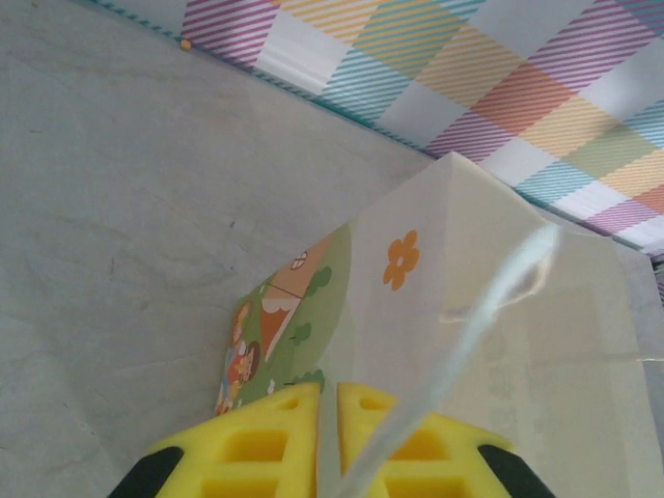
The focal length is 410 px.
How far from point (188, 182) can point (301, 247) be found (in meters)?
0.130

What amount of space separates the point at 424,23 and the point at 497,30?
76 mm

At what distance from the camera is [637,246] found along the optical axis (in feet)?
2.572

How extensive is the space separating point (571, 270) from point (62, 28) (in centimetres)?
47.8

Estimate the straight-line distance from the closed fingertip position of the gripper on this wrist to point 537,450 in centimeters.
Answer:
15.8

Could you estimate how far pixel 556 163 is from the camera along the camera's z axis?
0.597 m

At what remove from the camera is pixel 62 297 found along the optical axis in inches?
12.36

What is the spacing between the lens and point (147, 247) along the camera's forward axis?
0.357 meters

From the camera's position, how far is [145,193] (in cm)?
37.2

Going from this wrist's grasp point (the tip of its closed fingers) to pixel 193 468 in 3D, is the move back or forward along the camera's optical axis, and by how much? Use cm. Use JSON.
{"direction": "back", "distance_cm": 3.5}

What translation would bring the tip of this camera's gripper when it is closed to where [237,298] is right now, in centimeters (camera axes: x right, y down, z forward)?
(-8.3, 0.9, 28.5)

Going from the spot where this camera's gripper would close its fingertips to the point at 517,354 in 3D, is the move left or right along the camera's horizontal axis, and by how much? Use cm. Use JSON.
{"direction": "right", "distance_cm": 10.1}

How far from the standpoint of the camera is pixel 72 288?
1.047ft

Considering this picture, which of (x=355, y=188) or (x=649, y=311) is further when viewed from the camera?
(x=649, y=311)

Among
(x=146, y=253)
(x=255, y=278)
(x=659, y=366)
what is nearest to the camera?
(x=146, y=253)

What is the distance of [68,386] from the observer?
0.297 meters

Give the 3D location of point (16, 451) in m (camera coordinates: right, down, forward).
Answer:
(-0.208, 0.135, 0.271)

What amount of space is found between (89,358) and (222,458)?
298mm

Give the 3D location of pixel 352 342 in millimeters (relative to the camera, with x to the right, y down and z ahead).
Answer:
(9, 32, 141)

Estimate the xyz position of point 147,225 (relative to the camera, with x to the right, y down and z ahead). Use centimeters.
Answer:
(-16.0, -2.2, 36.3)

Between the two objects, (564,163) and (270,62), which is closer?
(270,62)

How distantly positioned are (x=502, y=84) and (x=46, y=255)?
0.504 metres

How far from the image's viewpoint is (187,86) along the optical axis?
433 millimetres

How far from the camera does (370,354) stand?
13.1 cm

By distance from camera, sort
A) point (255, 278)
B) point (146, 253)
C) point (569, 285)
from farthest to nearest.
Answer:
1. point (255, 278)
2. point (146, 253)
3. point (569, 285)

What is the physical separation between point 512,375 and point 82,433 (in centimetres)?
29.2

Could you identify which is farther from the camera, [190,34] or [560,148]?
[560,148]
